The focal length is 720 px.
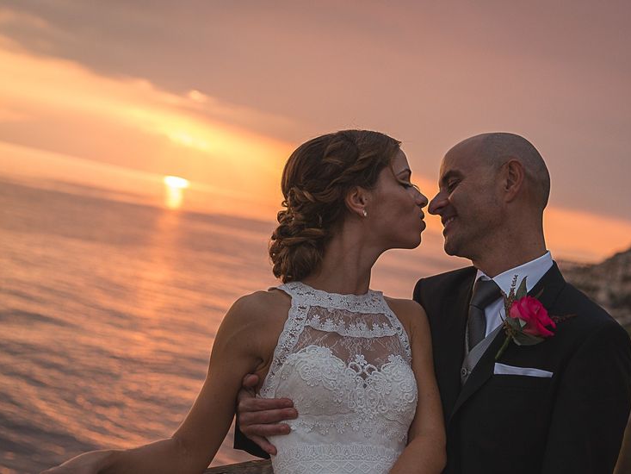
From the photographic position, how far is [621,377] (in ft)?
9.67

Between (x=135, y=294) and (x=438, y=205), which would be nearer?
(x=438, y=205)

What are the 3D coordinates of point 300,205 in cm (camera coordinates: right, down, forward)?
(-8, -16, 365)

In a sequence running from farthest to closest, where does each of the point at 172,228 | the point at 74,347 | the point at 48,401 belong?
1. the point at 172,228
2. the point at 74,347
3. the point at 48,401

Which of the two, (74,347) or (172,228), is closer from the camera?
(74,347)

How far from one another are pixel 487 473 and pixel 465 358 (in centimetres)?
55

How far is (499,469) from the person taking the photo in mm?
3051

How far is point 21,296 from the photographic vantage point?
20.8m

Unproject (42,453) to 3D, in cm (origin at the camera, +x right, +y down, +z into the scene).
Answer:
(-402, 319, 1081)

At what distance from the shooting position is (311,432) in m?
3.23

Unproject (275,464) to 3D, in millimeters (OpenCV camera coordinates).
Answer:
(-181, 1020, 3246)

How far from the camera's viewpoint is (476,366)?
321cm

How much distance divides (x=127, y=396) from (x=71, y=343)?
3.43 meters

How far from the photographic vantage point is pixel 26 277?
79.1 ft

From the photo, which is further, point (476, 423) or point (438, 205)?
point (438, 205)

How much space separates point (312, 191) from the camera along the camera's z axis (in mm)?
3600

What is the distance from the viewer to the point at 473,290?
3.59 m

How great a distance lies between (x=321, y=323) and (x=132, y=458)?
101 centimetres

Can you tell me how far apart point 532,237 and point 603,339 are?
0.75 m

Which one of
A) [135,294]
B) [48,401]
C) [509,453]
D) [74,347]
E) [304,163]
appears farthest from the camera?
[135,294]

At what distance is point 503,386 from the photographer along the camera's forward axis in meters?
3.11

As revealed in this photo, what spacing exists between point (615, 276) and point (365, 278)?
26196 mm

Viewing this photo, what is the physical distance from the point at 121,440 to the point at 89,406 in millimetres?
1537
